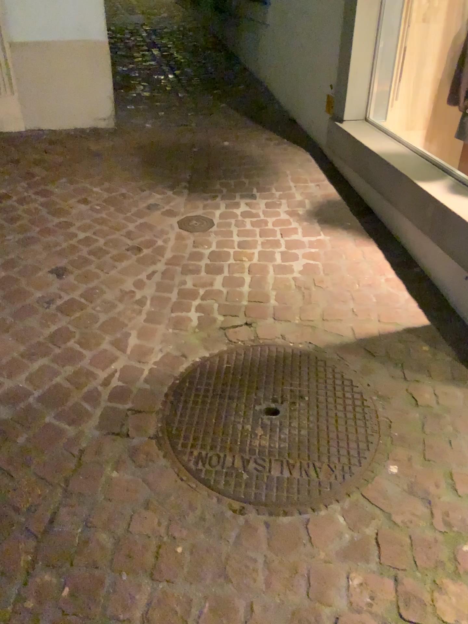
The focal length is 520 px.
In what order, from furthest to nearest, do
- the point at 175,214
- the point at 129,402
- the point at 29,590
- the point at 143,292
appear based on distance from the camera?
the point at 175,214 > the point at 143,292 > the point at 129,402 > the point at 29,590

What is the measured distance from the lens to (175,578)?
125 centimetres

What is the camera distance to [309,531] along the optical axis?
135cm

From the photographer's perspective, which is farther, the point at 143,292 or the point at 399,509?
the point at 143,292

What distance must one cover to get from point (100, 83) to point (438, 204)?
8.58 ft

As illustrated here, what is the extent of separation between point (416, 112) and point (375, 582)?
2.85 m

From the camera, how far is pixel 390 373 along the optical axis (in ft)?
6.03

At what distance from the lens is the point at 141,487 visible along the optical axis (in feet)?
4.80

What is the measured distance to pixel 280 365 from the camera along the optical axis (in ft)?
6.19

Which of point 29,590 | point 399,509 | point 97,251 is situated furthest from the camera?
point 97,251

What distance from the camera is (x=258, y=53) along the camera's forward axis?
4.79 m

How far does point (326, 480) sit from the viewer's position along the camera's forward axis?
149 cm

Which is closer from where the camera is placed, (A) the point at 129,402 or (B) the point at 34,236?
(A) the point at 129,402

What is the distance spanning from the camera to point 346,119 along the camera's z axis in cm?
315

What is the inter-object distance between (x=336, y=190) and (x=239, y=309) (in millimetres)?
1295

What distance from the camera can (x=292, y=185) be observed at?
3.13 meters

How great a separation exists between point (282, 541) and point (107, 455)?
573mm

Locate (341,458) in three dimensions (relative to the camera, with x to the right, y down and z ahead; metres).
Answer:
(0.32, 0.46, 1.55)

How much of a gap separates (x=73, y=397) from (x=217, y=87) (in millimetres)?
4051

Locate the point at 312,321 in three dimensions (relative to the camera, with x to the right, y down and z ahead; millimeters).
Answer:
(317, 66, 2082)

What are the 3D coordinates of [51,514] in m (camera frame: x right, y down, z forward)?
(-0.49, 0.56, 1.39)

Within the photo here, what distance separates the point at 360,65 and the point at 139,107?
210 centimetres

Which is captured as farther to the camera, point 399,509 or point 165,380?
point 165,380
